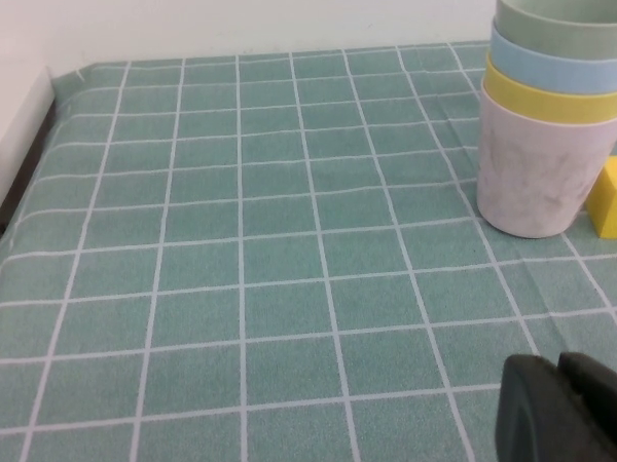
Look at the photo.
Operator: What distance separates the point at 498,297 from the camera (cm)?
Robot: 34.3
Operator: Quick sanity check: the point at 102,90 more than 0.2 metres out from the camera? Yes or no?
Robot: Yes
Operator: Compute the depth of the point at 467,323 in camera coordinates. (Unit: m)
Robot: 0.328
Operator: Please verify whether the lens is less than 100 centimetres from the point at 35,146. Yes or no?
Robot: Yes
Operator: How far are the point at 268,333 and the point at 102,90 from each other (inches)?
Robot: 12.7
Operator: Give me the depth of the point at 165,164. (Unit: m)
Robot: 0.455
